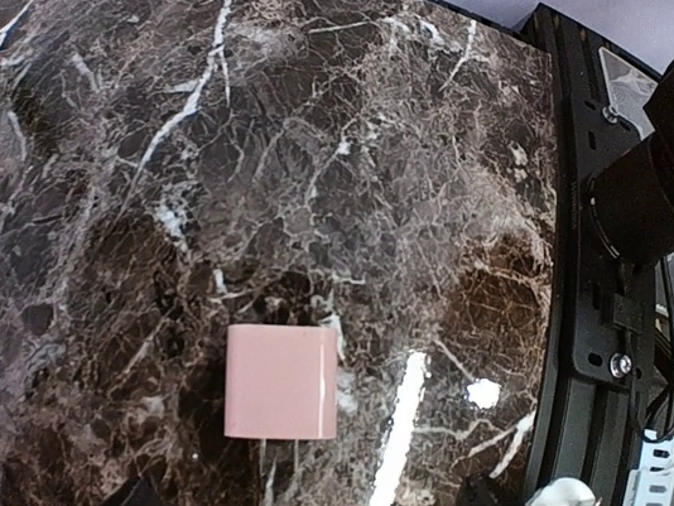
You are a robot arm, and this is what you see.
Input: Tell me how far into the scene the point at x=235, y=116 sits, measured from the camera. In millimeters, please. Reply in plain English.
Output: From the lens, the point at x=235, y=116 is about 215mm away.
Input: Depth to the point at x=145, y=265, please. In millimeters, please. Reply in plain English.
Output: The depth of the point at x=145, y=265 is 181mm.
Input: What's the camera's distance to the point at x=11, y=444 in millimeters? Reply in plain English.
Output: The range from the camera to the point at x=11, y=444 is 140mm.
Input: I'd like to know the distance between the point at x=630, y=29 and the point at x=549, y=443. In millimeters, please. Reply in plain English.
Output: The actual distance between the point at x=630, y=29 and the point at x=549, y=443 is close to 369mm.
